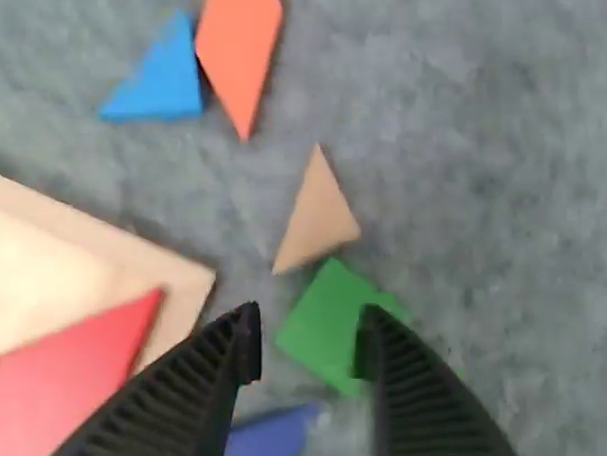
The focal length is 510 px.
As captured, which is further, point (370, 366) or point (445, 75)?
point (445, 75)

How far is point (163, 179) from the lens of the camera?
7.28 inches

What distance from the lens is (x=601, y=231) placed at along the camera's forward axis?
0.21 metres

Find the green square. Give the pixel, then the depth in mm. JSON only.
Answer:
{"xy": [324, 326], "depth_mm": 181}

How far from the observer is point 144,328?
0.18 m

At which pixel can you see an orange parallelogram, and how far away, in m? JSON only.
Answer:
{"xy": [238, 43], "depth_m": 0.183}

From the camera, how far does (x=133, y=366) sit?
18.1cm

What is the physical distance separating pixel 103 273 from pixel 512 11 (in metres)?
0.19

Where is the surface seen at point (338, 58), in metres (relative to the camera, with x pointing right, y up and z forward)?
(0.013, 0.064, 0.195)

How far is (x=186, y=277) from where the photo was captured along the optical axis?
0.588ft

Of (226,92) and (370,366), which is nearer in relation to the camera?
(370,366)

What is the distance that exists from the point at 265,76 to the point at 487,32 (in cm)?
9.0

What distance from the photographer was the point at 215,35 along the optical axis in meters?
0.18

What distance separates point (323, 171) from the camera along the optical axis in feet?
0.61

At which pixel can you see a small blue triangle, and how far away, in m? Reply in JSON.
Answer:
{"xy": [162, 79], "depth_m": 0.179}

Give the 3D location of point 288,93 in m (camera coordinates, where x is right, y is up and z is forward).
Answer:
(-0.006, 0.051, 0.192)

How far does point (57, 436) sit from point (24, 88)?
124mm

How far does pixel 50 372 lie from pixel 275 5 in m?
0.15

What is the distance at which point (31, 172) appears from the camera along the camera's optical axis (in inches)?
7.08

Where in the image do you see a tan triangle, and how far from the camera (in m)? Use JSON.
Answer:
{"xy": [314, 216], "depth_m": 0.185}
